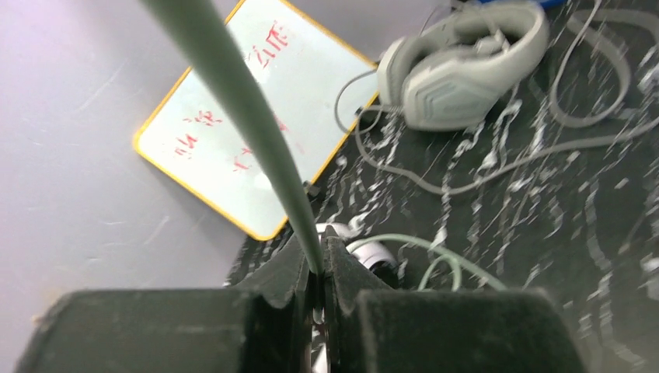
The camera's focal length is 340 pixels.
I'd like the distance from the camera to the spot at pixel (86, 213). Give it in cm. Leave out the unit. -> 49.4
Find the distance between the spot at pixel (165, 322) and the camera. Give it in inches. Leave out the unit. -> 1.2
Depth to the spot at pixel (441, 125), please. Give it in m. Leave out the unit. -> 0.417
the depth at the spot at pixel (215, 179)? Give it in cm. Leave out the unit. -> 54.7
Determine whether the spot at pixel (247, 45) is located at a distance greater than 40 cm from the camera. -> Yes
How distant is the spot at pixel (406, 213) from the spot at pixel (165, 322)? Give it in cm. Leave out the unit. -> 41.8
